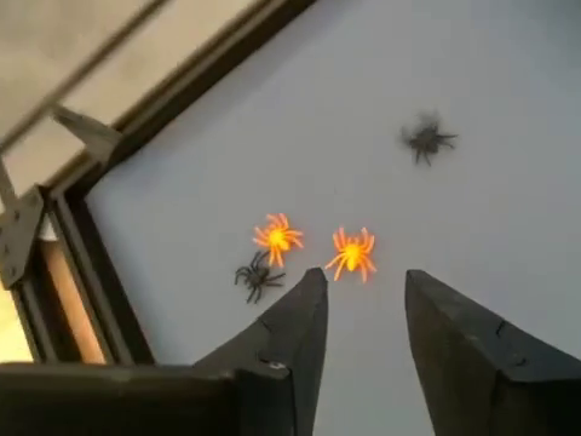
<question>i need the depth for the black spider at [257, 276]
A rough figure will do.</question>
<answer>26 centimeters.</answer>
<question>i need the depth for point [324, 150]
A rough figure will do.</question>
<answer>27 centimeters.</answer>
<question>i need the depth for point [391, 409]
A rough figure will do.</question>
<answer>22 centimeters.</answer>
